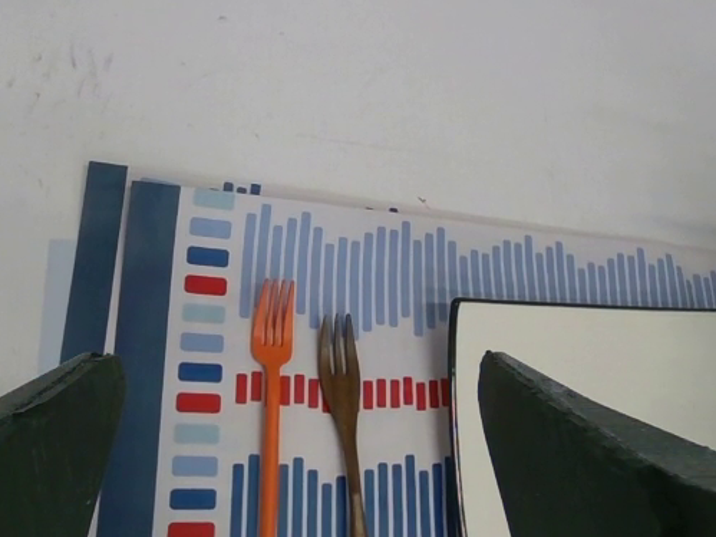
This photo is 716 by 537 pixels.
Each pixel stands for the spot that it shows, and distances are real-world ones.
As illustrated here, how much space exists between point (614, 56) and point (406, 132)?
0.207 meters

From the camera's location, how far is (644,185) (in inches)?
18.92

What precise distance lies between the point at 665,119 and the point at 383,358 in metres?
0.315

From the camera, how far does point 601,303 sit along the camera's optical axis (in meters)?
0.433

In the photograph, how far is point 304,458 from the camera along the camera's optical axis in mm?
332

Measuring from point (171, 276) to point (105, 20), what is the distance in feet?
0.549

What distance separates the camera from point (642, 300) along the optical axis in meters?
0.445

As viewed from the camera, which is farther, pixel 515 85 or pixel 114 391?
pixel 515 85

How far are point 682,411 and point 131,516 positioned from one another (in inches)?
13.53

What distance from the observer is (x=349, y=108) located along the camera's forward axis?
41.3 cm

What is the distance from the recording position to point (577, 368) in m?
0.399

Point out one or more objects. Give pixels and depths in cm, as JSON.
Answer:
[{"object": "orange fork", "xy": [269, 457], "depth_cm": 32.2}, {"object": "striped placemat", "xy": [547, 277], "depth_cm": 42.4}]

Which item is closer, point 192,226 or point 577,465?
point 577,465

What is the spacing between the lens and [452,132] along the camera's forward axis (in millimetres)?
435

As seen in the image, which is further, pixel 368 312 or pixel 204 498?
pixel 368 312

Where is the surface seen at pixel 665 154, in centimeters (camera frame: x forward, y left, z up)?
(49.9, -23.3, 8.7)

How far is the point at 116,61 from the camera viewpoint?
36.6 centimetres

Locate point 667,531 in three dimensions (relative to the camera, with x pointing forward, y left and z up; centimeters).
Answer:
(7.4, -3.6, -3.1)
